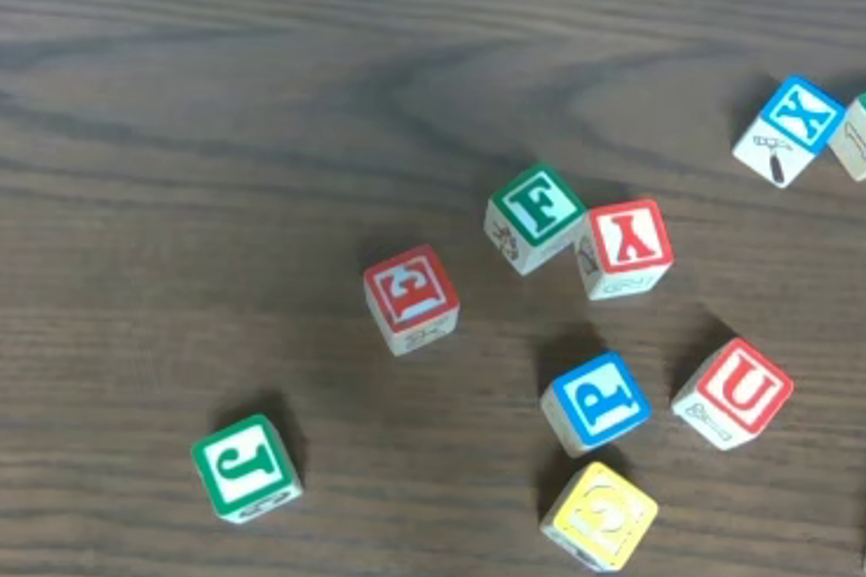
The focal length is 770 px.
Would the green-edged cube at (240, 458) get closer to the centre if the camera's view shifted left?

Yes.

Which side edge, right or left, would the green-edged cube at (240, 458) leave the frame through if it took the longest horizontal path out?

Right.

